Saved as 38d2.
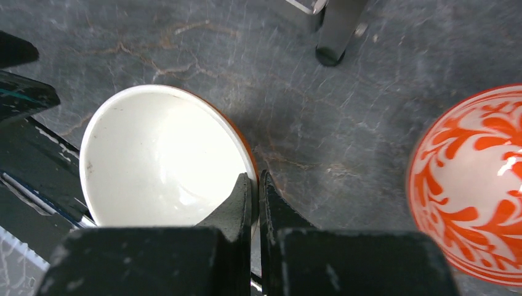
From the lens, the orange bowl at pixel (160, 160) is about nineteen centimetres away.
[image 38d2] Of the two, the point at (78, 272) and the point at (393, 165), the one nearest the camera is the point at (78, 272).
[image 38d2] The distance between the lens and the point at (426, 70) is twenty-one centimetres.
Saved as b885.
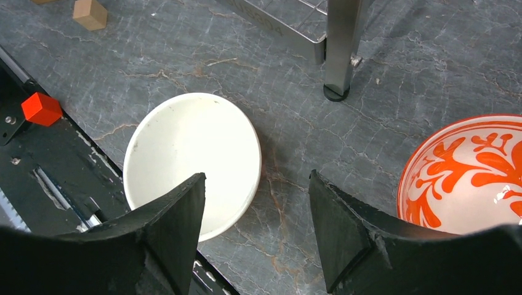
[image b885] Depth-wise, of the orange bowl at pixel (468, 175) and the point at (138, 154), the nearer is the orange bowl at pixel (468, 175).
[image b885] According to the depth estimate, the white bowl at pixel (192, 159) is twenty-five centimetres from the camera.
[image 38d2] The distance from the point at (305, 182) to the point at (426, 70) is thirteen centimetres.
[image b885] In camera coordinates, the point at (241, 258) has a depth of twenty-four centimetres.
